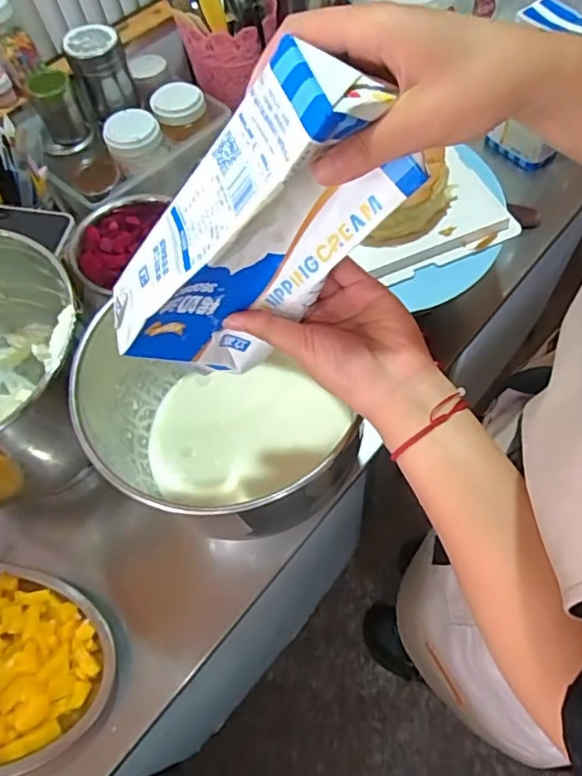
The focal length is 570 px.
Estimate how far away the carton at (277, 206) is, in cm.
33.2
